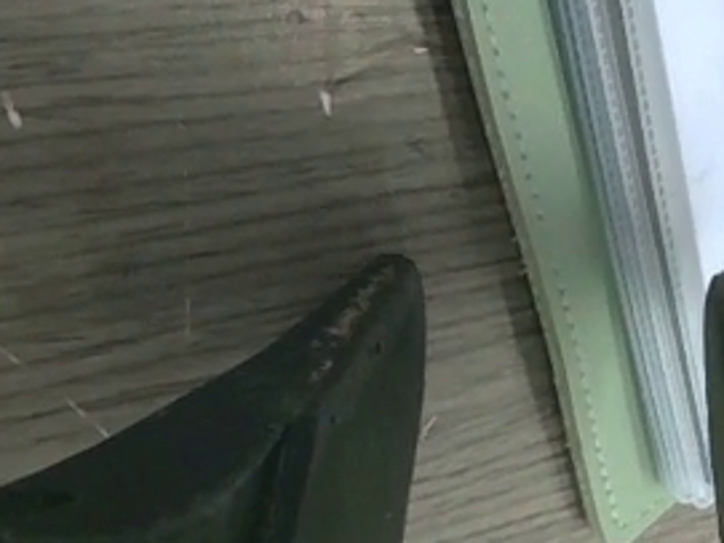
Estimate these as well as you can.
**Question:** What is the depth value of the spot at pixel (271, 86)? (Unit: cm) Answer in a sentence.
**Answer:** The depth is 13.7 centimetres.

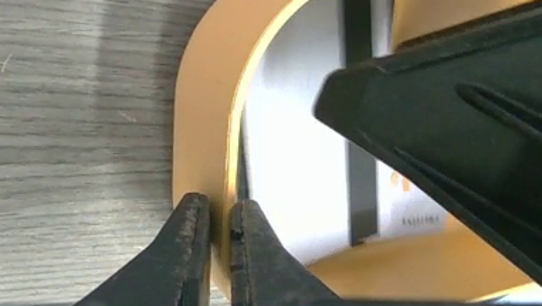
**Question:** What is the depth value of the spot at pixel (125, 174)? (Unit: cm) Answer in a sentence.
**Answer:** The depth is 16.9 centimetres.

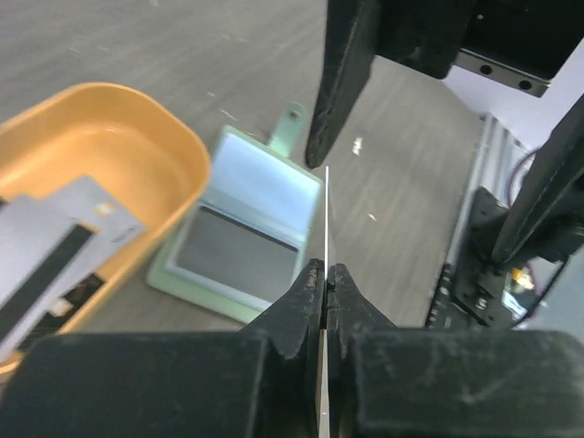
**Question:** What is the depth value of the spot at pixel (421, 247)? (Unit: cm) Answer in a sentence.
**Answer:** The depth is 41.6 centimetres.

